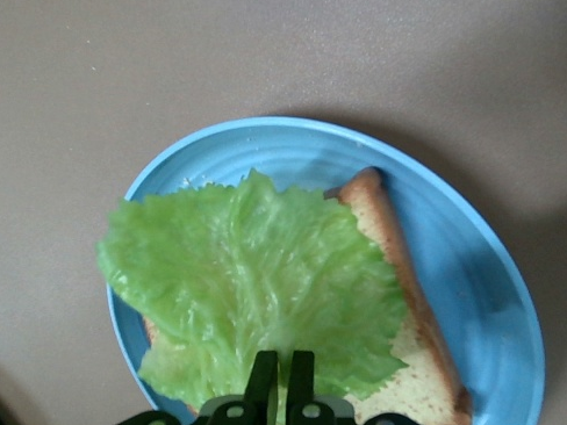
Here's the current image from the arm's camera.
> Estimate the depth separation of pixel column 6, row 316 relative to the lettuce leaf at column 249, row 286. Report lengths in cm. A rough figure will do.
16
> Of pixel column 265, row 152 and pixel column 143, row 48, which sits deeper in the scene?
pixel column 143, row 48
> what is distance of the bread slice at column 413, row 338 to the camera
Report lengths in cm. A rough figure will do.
17
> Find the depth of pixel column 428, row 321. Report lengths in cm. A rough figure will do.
17
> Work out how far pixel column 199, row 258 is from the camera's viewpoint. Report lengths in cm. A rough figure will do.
17
